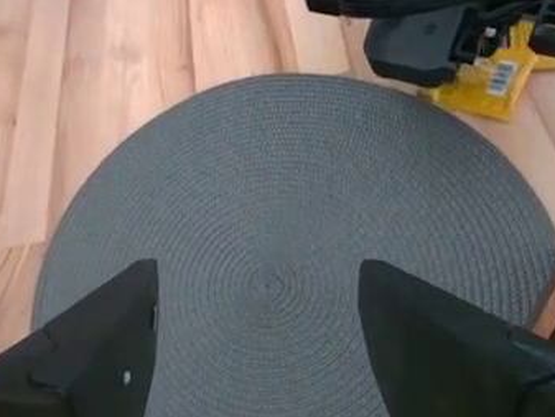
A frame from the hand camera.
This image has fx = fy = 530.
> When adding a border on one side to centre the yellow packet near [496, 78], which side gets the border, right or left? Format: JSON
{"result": "right"}
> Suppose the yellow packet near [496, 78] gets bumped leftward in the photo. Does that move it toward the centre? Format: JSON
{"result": "yes"}
